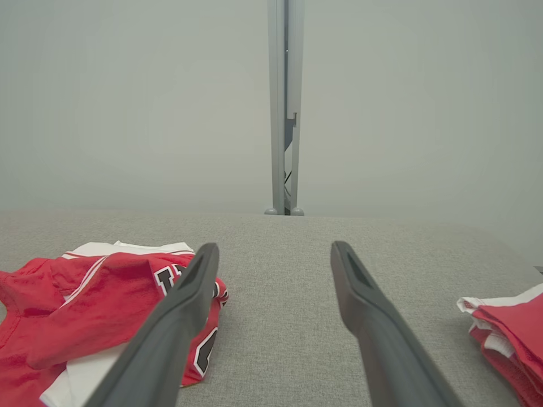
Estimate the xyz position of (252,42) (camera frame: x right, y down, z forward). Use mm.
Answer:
(-43, -357, 645)

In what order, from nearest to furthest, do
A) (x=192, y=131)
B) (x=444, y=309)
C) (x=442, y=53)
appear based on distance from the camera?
(x=444, y=309)
(x=442, y=53)
(x=192, y=131)

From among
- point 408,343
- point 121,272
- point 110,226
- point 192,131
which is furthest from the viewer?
point 192,131

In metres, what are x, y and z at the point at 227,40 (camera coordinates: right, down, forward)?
(-0.098, -0.361, 0.647)

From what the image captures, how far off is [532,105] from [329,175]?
48.5 cm

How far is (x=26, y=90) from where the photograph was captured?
71.4 cm

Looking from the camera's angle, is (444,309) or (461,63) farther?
(461,63)

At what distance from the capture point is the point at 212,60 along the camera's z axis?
0.665 metres

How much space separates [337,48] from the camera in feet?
2.082

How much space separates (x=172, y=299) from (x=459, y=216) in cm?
88.6

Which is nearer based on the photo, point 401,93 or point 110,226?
point 110,226

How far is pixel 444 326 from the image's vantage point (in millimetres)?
271

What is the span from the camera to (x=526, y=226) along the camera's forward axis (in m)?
0.760

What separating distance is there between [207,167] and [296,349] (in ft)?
2.009

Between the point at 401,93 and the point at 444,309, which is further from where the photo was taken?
the point at 401,93

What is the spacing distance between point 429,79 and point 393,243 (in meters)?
0.438

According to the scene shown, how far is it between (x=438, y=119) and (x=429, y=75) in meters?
0.103

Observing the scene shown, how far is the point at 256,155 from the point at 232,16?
307 millimetres

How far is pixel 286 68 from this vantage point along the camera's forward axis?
676 millimetres

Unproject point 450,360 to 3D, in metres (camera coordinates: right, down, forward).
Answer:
(0.162, 0.142, 0.237)

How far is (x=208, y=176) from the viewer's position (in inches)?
30.99

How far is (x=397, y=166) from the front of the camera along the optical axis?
732 mm

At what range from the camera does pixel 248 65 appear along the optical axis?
0.665 meters
